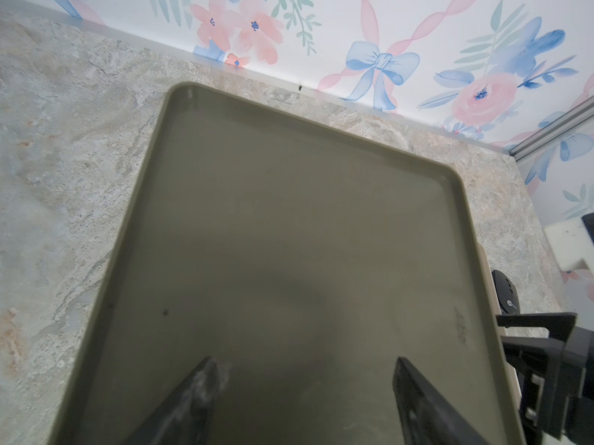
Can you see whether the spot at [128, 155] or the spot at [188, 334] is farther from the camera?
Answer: It's the spot at [128, 155].
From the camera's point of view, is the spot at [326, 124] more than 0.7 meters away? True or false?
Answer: False.
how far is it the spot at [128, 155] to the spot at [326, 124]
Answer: Estimated: 0.314 meters.
